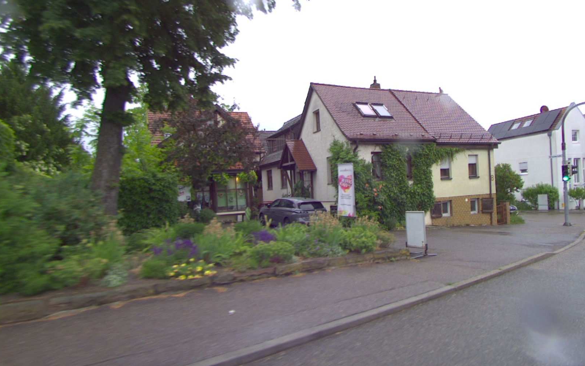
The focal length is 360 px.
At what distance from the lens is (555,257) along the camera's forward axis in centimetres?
871

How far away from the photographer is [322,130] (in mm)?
18831

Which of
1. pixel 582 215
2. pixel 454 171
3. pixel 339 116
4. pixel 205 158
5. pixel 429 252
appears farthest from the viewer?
pixel 582 215

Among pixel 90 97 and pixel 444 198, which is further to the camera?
pixel 444 198

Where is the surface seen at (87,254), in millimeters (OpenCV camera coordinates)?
(-2736, 917, 4938)

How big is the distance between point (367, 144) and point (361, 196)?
8.52ft

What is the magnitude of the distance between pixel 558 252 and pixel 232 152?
1029 centimetres

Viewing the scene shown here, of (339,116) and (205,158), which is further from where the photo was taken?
(339,116)

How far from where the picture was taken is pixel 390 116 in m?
18.7

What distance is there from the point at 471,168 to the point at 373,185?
6.96 meters

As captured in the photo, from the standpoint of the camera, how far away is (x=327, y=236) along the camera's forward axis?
24.9 feet

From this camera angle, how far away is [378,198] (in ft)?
52.5

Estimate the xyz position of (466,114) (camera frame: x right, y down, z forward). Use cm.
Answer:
(1019, -383, 2089)

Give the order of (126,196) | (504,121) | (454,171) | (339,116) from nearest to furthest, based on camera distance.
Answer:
(126,196), (339,116), (454,171), (504,121)

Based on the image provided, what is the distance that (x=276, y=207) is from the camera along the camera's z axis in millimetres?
16606

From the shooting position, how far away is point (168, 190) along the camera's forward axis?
486 inches

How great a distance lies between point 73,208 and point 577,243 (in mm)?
13780

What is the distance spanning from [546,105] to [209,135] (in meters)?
39.7

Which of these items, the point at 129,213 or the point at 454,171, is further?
the point at 454,171

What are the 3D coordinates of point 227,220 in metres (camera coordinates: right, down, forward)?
(-3.58, 2.00, 20.21)

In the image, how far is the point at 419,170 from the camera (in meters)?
17.5

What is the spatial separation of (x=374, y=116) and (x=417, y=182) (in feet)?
12.5

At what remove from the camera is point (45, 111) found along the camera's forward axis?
60.2 ft
